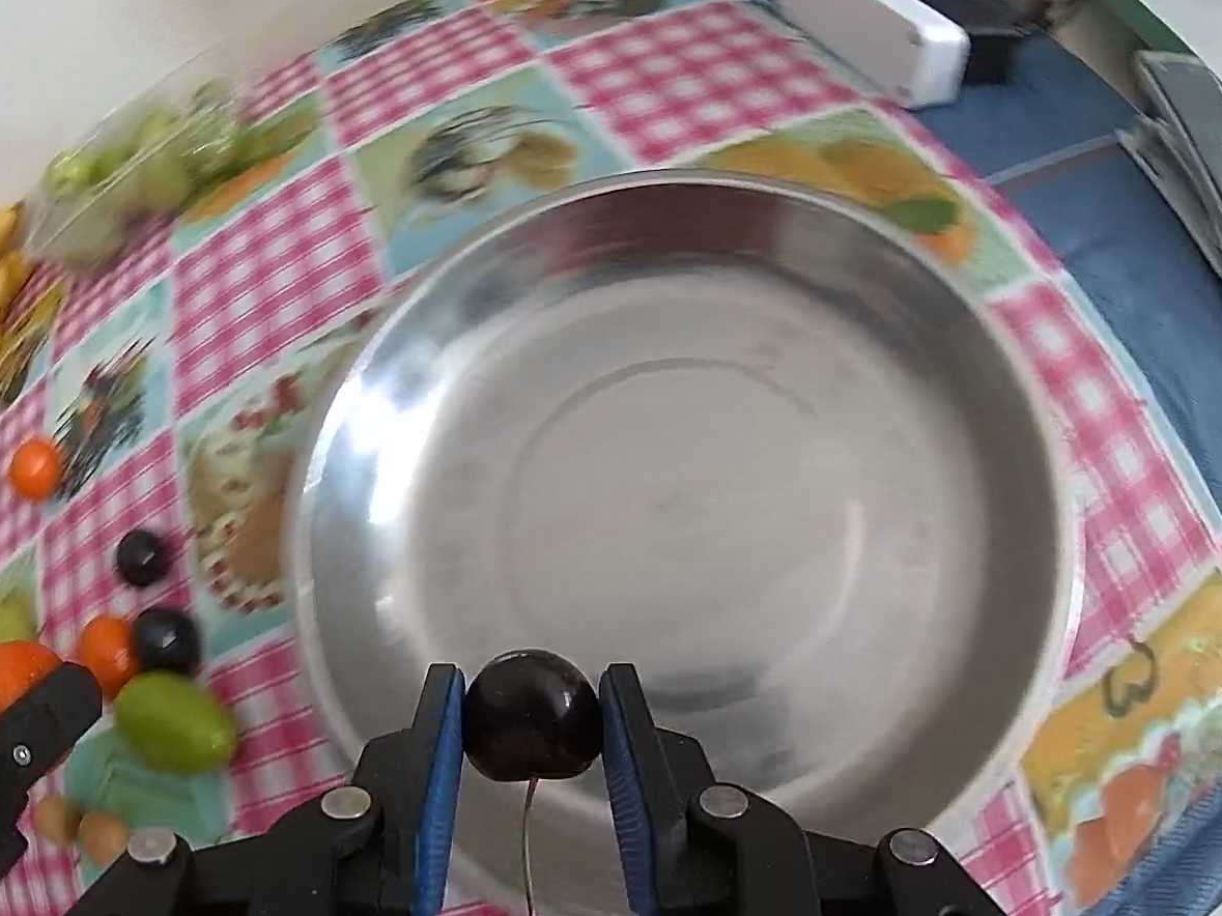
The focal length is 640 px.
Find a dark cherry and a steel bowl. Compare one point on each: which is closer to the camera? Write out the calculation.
Dark cherry: at (530, 708), depth ≈ 10.7 cm
Steel bowl: at (697, 428), depth ≈ 19.7 cm
Comparison: 10.7 < 19.7
Closer: dark cherry
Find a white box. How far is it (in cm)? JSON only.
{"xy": [881, 30], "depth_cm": 19.4}
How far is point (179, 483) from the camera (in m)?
0.258
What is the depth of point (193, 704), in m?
0.192
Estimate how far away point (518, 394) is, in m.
0.218
